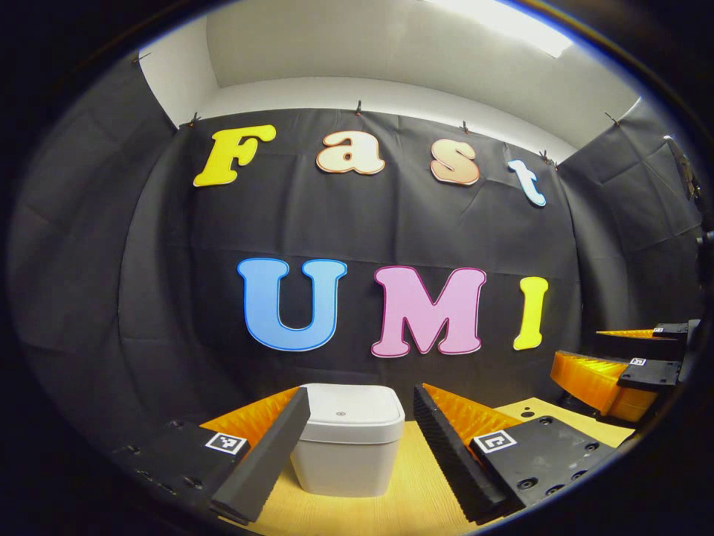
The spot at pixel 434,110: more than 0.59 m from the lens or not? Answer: Yes.
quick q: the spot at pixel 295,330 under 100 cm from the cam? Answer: Yes.
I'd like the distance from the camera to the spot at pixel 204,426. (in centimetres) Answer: 6.7 cm.
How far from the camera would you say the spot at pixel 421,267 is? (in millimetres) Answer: 703 mm.
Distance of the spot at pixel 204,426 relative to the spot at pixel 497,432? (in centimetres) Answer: 12.5 cm.
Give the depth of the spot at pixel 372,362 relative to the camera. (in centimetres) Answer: 68.4 cm.
